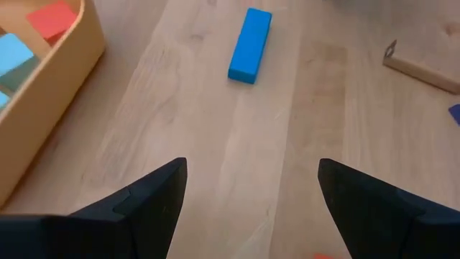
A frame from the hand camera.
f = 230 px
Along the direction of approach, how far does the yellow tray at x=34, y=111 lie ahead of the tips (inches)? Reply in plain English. 1.7 inches forward.
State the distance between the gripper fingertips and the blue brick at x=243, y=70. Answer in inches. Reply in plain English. My estimate: 4.4 inches.
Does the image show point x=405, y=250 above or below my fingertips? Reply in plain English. Point x=405, y=250 appears below the fingertips in the image.
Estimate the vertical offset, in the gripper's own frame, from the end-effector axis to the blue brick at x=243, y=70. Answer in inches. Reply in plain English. Move the gripper 1.4 inches up.
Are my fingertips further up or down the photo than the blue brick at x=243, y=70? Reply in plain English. The fingertips are further down in the photo.
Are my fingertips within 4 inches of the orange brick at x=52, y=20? Nope
